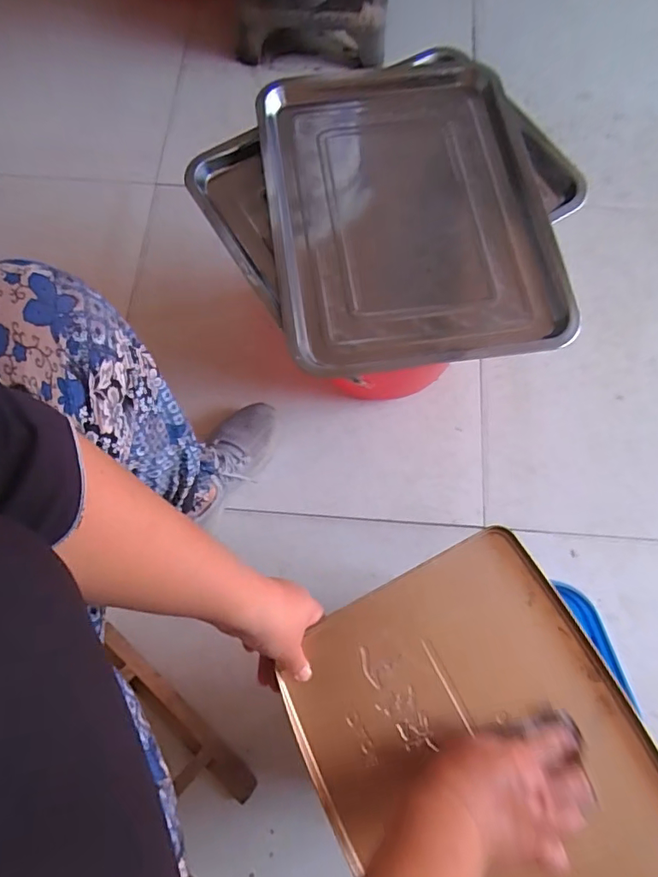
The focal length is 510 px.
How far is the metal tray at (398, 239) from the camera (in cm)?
54.7
